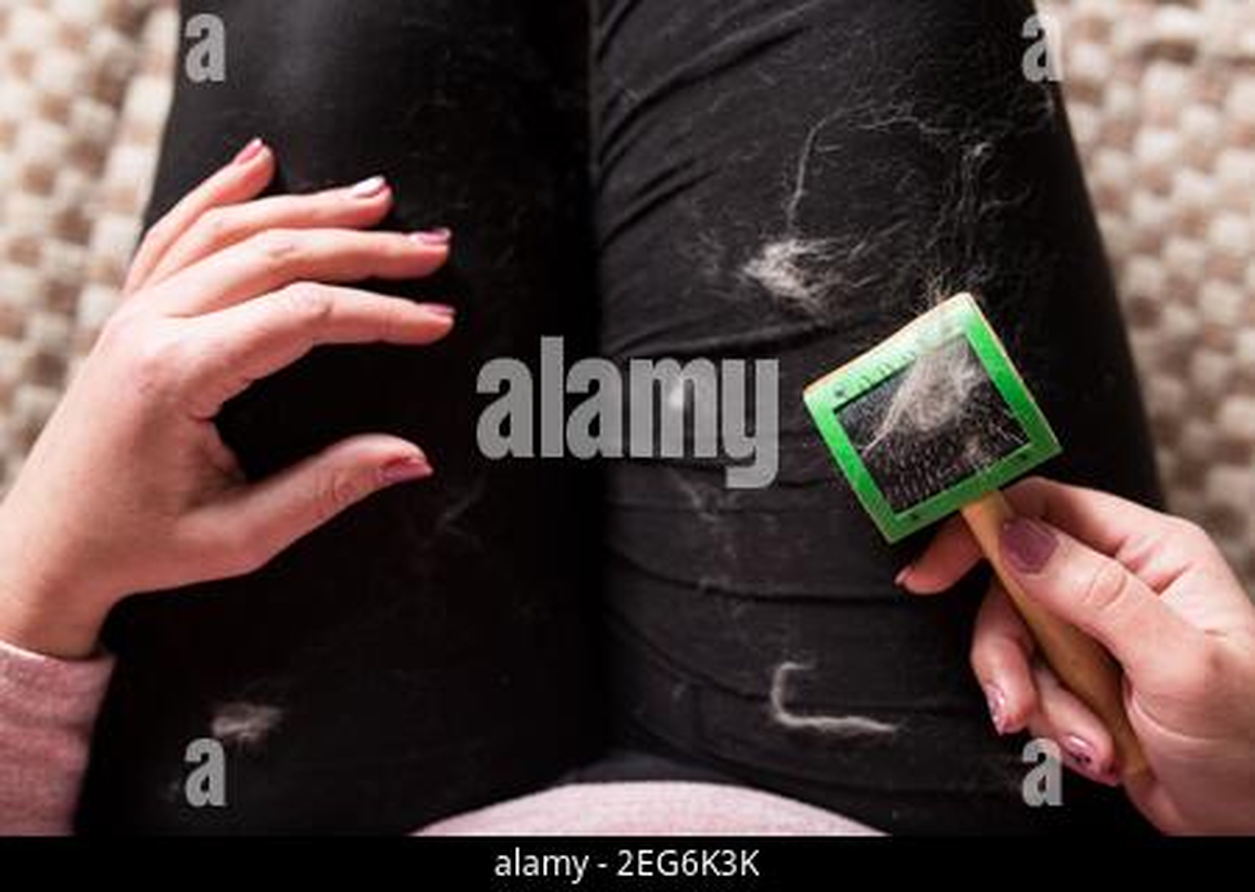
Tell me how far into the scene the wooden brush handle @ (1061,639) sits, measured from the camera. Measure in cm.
53.1 centimeters

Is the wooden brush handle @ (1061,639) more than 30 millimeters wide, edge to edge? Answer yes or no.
no

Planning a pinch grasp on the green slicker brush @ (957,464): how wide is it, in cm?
6.1 centimeters

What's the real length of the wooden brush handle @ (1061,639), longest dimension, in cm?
10.0 centimeters

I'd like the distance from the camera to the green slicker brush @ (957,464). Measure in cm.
51.5 centimeters

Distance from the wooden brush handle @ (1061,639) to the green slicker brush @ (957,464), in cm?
6.8 centimeters

